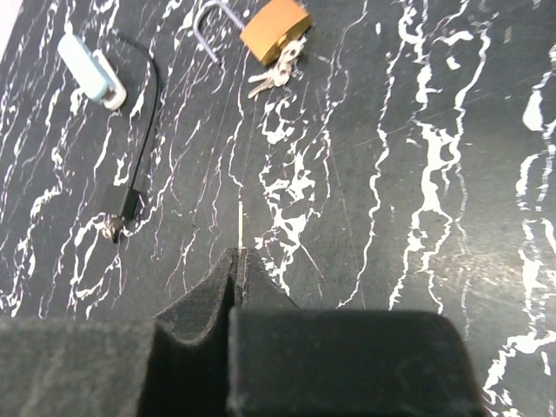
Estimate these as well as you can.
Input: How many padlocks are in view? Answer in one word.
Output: One
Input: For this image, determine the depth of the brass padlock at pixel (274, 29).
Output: 33.5 centimetres.
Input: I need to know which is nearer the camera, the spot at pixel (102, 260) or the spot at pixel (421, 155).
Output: The spot at pixel (421, 155).
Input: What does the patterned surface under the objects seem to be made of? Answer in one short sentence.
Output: It seems to be made of black marble, or a material printed to look like it, with white veins.
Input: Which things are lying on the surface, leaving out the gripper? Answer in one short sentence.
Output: There is a padlock with keys, a small pale blue and white object, and a short black cable with a metal connector.
